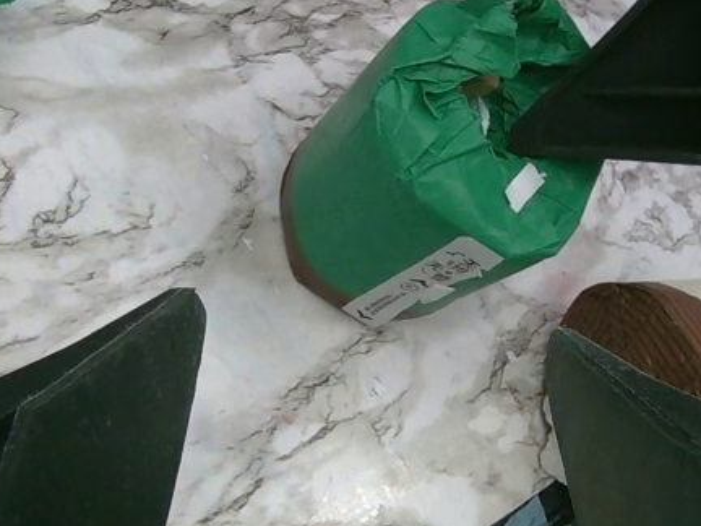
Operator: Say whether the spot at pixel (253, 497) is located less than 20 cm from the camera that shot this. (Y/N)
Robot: N
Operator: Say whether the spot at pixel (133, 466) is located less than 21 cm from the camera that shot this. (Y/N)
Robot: Y
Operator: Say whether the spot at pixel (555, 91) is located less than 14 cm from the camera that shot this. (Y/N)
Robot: N
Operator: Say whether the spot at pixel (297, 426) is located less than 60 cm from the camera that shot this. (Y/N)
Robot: Y
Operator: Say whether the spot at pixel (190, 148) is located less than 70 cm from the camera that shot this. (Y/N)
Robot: Y
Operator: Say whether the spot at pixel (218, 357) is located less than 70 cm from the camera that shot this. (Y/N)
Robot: Y
